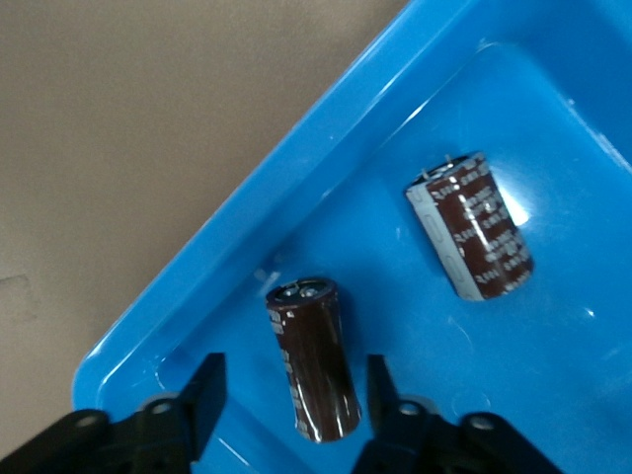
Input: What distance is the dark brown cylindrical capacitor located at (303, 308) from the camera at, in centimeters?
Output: 13.7 cm
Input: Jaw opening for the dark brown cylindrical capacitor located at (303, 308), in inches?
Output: 0.9 in
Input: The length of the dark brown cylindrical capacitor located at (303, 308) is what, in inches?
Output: 2.5 in
